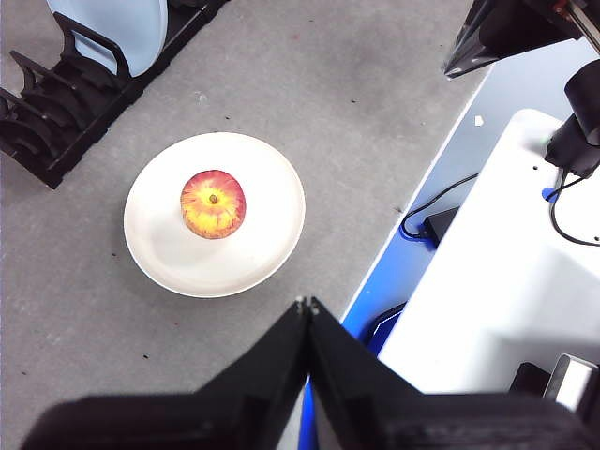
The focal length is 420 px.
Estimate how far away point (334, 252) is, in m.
0.49
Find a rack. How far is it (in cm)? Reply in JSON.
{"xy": [69, 102], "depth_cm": 53.2}
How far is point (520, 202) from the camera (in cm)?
50.1
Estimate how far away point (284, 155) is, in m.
0.54
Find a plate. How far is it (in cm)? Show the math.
Location: (190, 264)
Opposite edges: (124, 215), (304, 215)
Apparent size = 304 - 124 = 180 px
Real size ≈ 20.3 cm
Distance from the camera = focal length × real size / apparent size = 420 × 20.3 / 180 = 47.4 cm
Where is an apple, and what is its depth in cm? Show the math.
Location: (213, 201)
Opposite edges: (206, 170), (220, 238)
Apparent size = √((220 - 206)² + (238 - 170)²) = 69 px
Real size ≈ 7.7 cm
Distance from the camera = focal length × real size / apparent size = 420 × 7.7 / 69 = 46.9 cm
